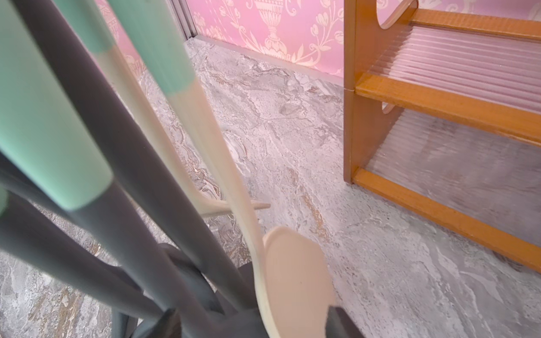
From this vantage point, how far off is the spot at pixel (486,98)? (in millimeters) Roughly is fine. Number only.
249
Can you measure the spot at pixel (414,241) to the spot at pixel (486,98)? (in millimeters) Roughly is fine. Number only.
163
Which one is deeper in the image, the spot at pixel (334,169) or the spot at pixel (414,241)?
spot at pixel (334,169)
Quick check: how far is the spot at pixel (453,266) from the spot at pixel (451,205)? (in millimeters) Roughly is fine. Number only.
69
